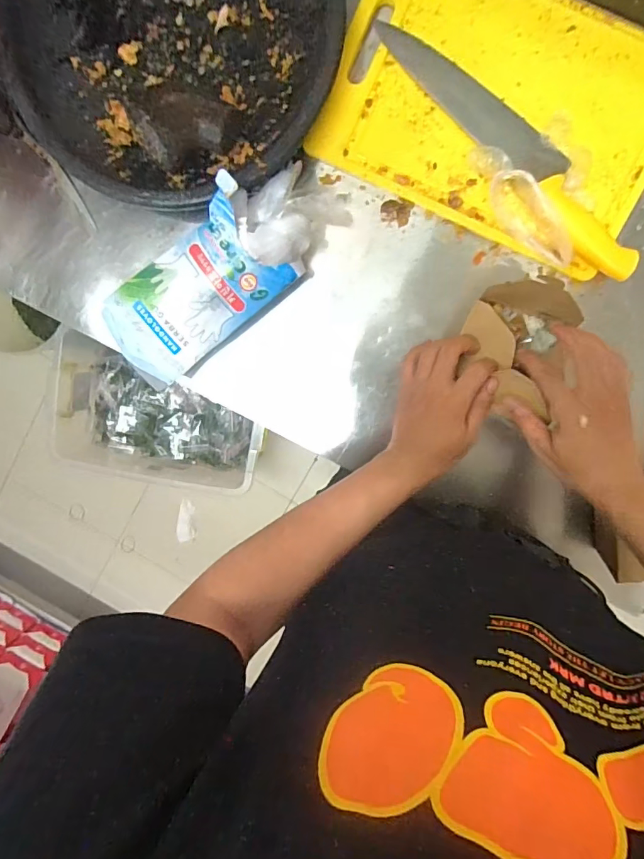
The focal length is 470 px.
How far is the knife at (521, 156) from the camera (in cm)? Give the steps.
Edges: (382, 21), (628, 279)
Actual span across the view ≈ 36.0 cm
Span in the image = sqrt((628 - 382)^2 + (279 - 21)^2) = 356 px
Depth = focal length * actual span / span in the image = 470 * 36.0 / 356 = 47.5 cm
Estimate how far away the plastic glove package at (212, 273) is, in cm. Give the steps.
Edges: (301, 164), (127, 361)
Actual span across the view ≈ 28.5 cm
Span in the image = sqrt((301 - 127)^2 + (361 - 164)^2) = 263 px
Depth = focal length * actual span / span in the image = 470 * 28.5 / 263 = 50.9 cm
